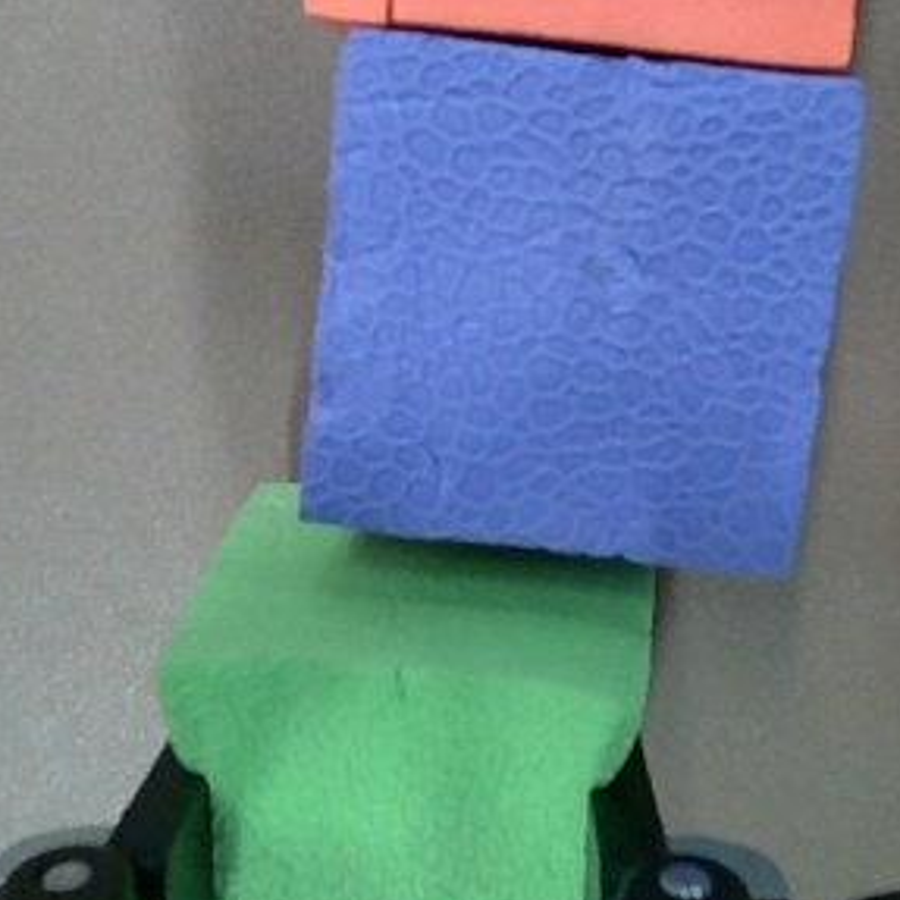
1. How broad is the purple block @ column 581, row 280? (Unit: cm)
It's about 5.8 cm across.
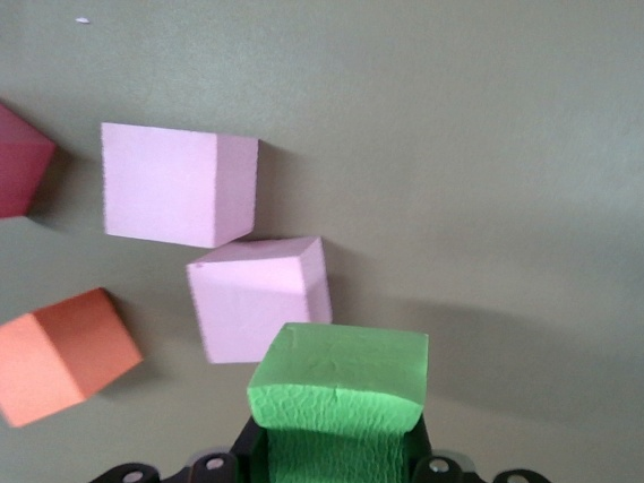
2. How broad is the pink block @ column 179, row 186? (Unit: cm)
It's about 5.8 cm across.
